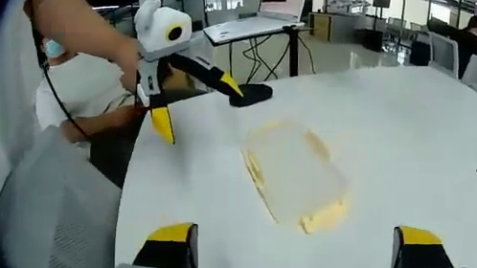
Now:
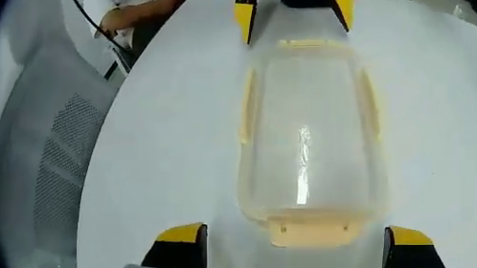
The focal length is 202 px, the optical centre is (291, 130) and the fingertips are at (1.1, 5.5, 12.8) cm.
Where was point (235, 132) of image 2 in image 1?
[251, 188]
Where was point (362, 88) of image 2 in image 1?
[311, 140]
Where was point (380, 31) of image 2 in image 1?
[305, 104]
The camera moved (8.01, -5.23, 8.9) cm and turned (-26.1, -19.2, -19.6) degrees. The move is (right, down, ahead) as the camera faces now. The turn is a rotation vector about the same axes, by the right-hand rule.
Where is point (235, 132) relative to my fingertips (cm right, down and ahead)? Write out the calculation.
In image 1: (251, 188)
Lens distortion: small
Without the rotation = (251, 188) rotated by (26.1, 19.2, 19.6) degrees = (318, 90)
Parallax in x = 318 - 235 = 83 px
Pixels from centre = 318 - 291 = 27 px
Depth = (focal length × move right - pixels from centre × move ahead) / parallax = (202 × 8.01 - 27 × 8.9) / 83 = (1618.02 - 240.3) / 83 = 1377.72 / 83 = 16.6 cm
Right of the camera ≈ -4.8 cm
Down from the camera ≈ 0.2 cm
From the fingertips = (right, down, depth) - fingertips = (-4.8, 0.2, 16.6) - (1.1, 5.5, 12.8) = (-5.9, -5.3, 3.8) cm
Between the fingers? no
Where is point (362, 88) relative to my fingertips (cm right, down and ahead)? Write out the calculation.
In image 1: (311, 140)
Lens distortion: too large to triangulate
Depth by eye ≈ 19.1 cm
Right of the camera ≈ 7.1 cm
Down from the camera ≈ -4.2 cm
From the fingertips = (right, down, depth) - fingertips = (7.1, -4.2, 19.1) - (1.1, 5.5, 12.8) = (6.0, -9.7, 6.3) cm
Between the fingers? no
